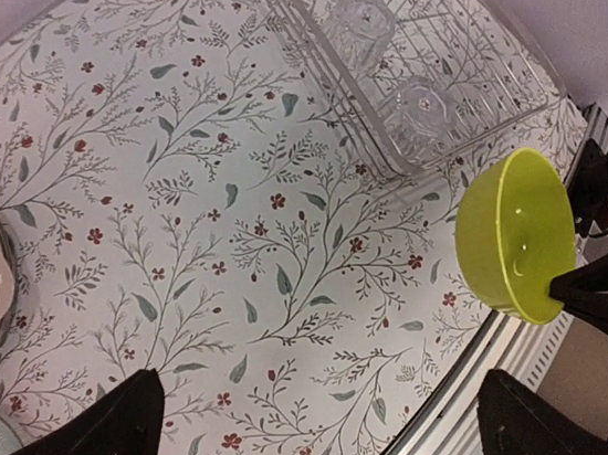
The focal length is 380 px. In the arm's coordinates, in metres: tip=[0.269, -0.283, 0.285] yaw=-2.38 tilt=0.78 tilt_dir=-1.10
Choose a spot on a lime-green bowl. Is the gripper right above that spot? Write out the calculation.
Lime-green bowl: at (515, 236)
Where the gripper would land: (245, 335)
Offset right in the picture ≈ 0.185 m
Offset up in the picture ≈ 0.074 m
Picture right, in the arm's axes = (cos(yaw), sin(yaw)) = (cos(-2.38), sin(-2.38)) = (-0.724, -0.690)
Picture up, in the arm's axes = (-sin(yaw), cos(yaw)) = (0.690, -0.724)
Move = offset right * picture right + offset up * picture up = 0.185 * (-0.724, -0.690) + 0.074 * (0.690, -0.724) = (-0.083, -0.181) m
New position = tip + move = (0.269, -0.283) + (-0.083, -0.181) = (0.186, -0.464) m
Length of the move = sqrt((-0.083)^2 + (-0.181)^2) = 0.199 m
Lined up (within 0.02 m)? 0.199 >= 0.02, so no
